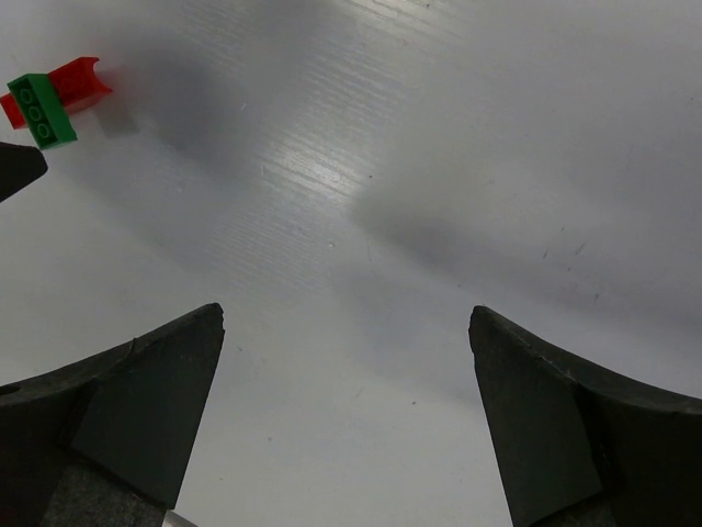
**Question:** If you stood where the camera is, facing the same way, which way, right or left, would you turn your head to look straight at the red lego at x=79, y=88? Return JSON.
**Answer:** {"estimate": "left"}

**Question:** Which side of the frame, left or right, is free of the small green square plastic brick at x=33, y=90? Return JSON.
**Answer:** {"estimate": "right"}

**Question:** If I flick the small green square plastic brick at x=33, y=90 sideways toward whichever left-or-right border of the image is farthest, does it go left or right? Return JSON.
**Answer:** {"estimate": "right"}

